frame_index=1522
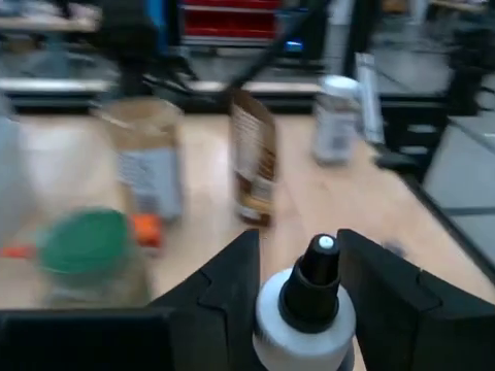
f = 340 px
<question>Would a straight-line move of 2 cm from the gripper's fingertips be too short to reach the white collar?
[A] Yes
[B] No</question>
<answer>[A]</answer>
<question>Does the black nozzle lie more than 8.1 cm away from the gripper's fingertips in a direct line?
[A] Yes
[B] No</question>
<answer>[B]</answer>
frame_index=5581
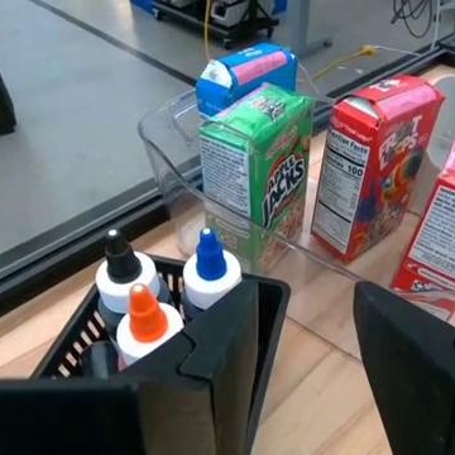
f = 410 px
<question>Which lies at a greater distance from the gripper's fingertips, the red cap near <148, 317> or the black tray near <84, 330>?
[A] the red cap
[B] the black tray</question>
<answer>[B]</answer>
